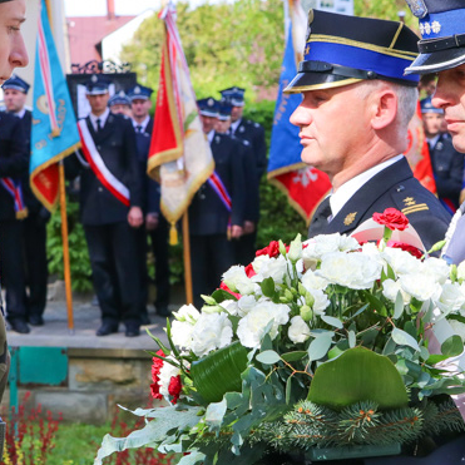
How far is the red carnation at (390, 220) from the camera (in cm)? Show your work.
Edge pixels: (375, 212), (406, 228)
Physical size: about 7.0 cm
Size in the image = sqrt((406 - 375)^2 + (228 - 212)^2) = 35 px
Focal length: about 1050 px
Depth = focal length * physical size / size in the image = 1050 * 7.0 / 35 = 210.0 cm
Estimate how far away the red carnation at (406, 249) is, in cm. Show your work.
Edge pixels: (389, 243), (422, 257)
Physical size: about 6.8 cm
Size in the image = sqrt((422 - 389)^2 + (257 - 243)^2) = 36 px
Depth = focal length * physical size / size in the image = 1050 * 6.8 / 36 = 198.3 cm
